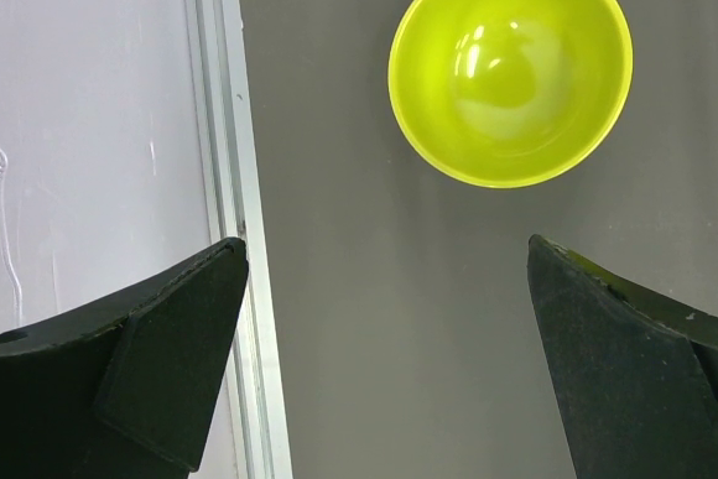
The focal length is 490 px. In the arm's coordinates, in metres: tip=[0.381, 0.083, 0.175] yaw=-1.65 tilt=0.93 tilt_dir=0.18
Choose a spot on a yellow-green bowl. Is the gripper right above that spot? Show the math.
Yellow-green bowl: at (511, 61)
Where the gripper would land: (470, 222)
Offset right in the image ~ 0.028 m
Offset up in the image ~ 0.088 m
Image right, in the arm's axes = (cos(yaw), sin(yaw)) = (cos(-1.65), sin(-1.65)) = (-0.079, -0.997)
Image up, in the arm's axes = (-sin(yaw), cos(yaw)) = (0.997, -0.079)
Move = offset right * image right + offset up * image up = 0.028 * (-0.079, -0.997) + 0.088 * (0.997, -0.079) = (0.086, -0.035) m
Target = tip + move = (0.381, 0.083) + (0.086, -0.035) = (0.467, 0.048) m
Length of the move = sqrt(0.086**2 + (-0.035)**2) = 0.093 m
Lined up (within 0.02 m)? 0.093 >= 0.02, so no
